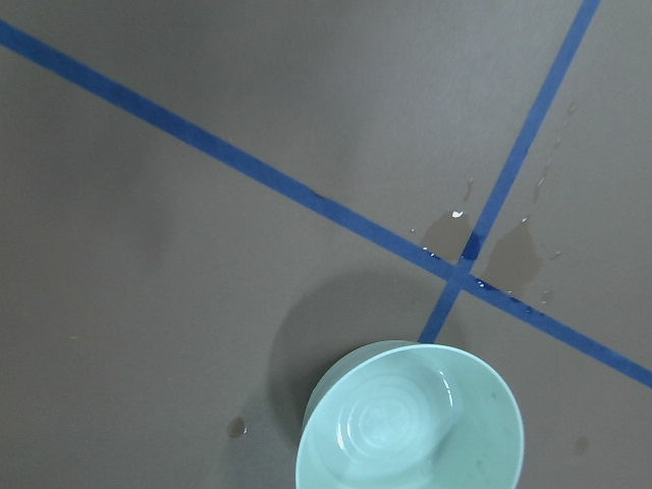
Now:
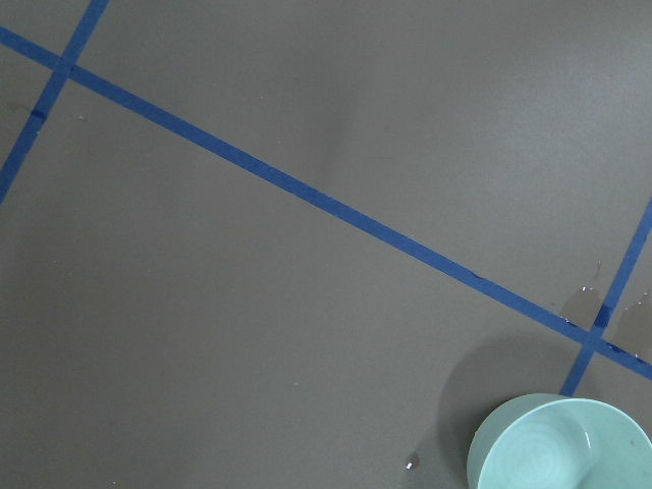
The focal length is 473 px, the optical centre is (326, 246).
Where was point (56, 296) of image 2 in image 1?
out of view
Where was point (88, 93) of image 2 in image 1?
out of view
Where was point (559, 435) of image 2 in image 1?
[416, 389]
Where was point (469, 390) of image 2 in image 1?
[307, 339]
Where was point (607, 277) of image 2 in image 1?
[479, 199]
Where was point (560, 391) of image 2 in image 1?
[420, 338]
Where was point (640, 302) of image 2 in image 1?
[516, 229]
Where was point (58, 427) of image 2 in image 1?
out of view
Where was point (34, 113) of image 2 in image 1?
out of view
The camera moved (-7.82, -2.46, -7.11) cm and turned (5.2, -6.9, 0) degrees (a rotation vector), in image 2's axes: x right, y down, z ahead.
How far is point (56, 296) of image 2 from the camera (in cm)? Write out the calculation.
Same point in image 1: out of view, so can't triangulate
Depth ≈ 30.9 cm
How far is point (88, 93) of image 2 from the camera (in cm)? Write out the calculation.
Same point in image 1: out of view, so can't triangulate
Depth ≈ 30.8 cm
